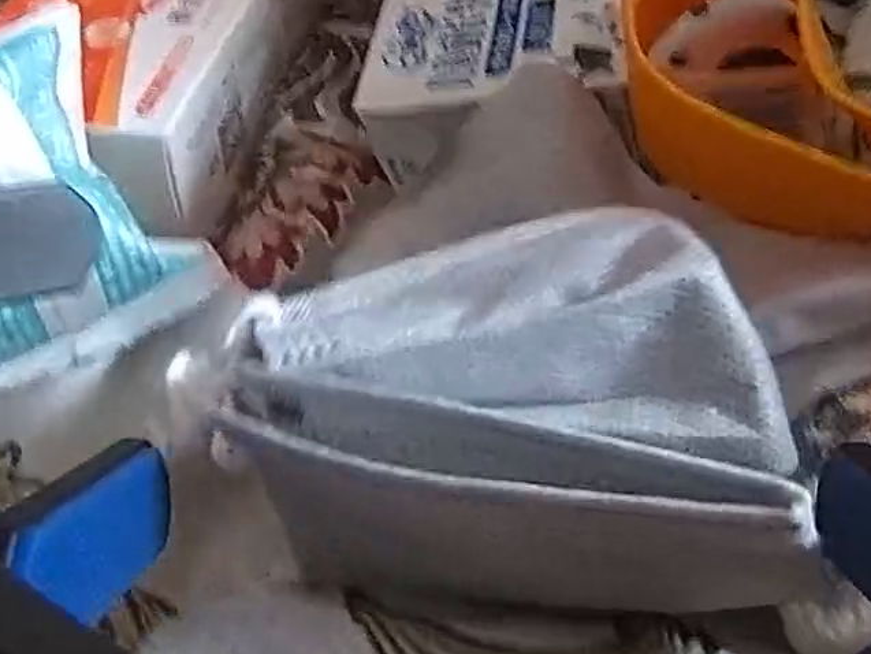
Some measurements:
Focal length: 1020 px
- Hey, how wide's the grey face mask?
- 7.2 cm
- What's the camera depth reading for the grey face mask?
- 13.2 cm
